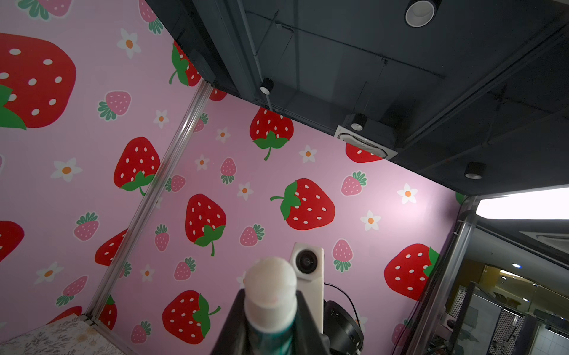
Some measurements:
camera range to the surface at x=511, y=25 (mm): 1546
camera range gap the surface at x=231, y=184 over the surface at x=49, y=30 (mm): 318
Euclidean distance the surface at x=407, y=240 to the surface at x=49, y=30 (mm): 1020
closer one (the surface at x=419, y=94, the surface at x=447, y=190): surface at x=447, y=190
closest between the surface at x=157, y=179 and the surface at x=407, y=240: surface at x=407, y=240
the surface at x=447, y=190 ↔ the surface at x=157, y=179 distance (mm): 1010
